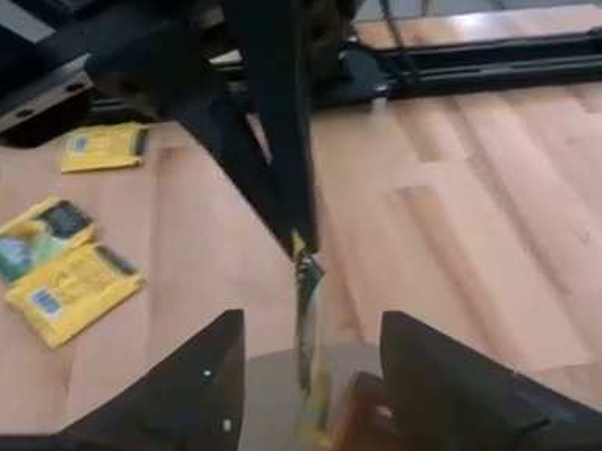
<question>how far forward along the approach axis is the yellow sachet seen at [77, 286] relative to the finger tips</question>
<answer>0.224 m</answer>
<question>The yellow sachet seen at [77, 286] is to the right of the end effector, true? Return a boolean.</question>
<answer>False</answer>
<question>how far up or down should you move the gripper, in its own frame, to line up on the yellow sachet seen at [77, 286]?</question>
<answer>Down 0.095 m</answer>
